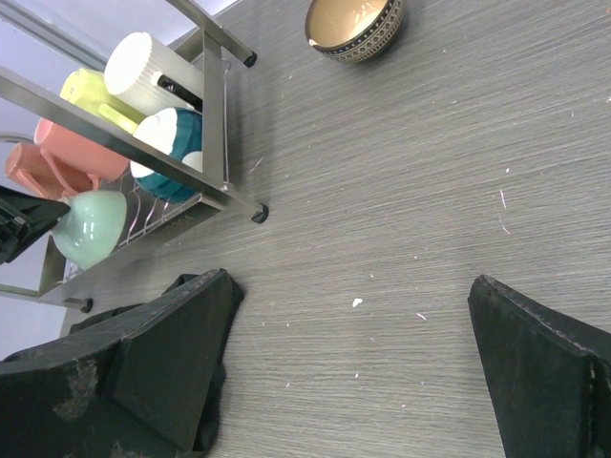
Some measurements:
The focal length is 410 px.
**Question:** As seen in the picture, which way should the gripper move horizontally to make room between itself and the bowl at (334, 28)?
**Answer:** Right.

**Question:** If the mug at (151, 78) stays put, which way does the bowl at (334, 28) go to reach it, right or left?
**Answer:** Left.

